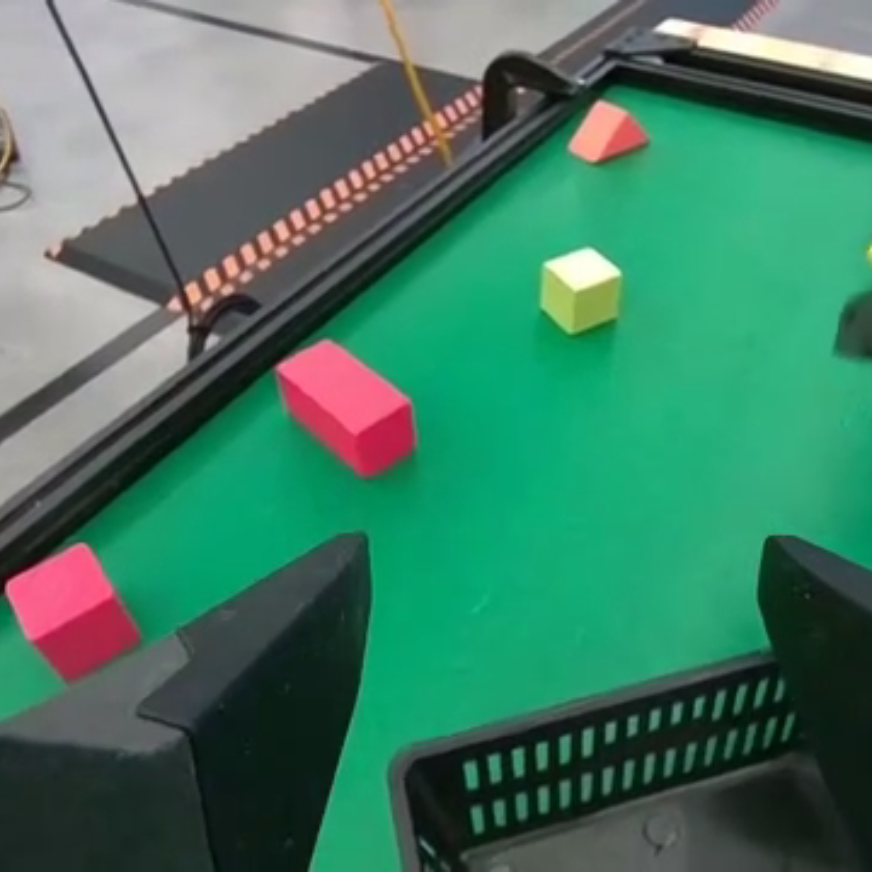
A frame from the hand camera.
(1) Along the camera's left-right direction, which way would the red block at (347, 403) have to move to get closer to the pink block at (71, 616): left or right?
Solution: Left.
(2) Ranking the objects by how close they appear to the image's bottom edge, closest first, does the pink block at (71, 616) rank above the red block at (347, 403)?
Solution: Yes.
(3) Suppose the red block at (347, 403) and the pink block at (71, 616) swapped spots. In the image, which side of the red block at (347, 403) would the pink block at (71, 616) then be on: left or right?
Solution: Right.
